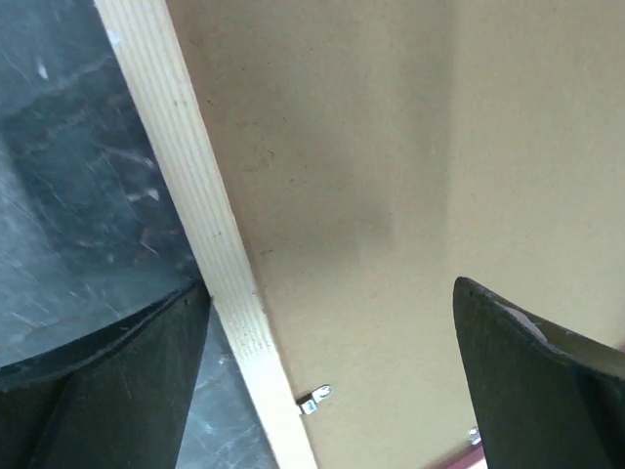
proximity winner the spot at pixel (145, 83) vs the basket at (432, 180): Not visible.
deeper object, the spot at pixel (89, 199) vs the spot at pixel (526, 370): spot at pixel (89, 199)
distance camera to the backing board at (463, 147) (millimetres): 171
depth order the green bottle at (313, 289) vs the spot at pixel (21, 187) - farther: No green bottle in this image.
